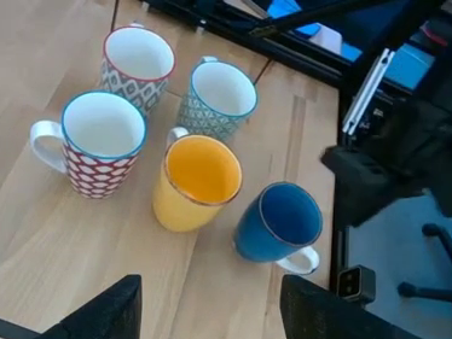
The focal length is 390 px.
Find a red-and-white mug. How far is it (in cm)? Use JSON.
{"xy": [139, 58], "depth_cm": 47.8}
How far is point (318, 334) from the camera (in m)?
0.081
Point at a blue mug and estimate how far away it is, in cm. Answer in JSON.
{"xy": [282, 221], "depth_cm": 47.2}
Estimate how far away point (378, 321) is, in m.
0.075
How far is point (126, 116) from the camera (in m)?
0.416
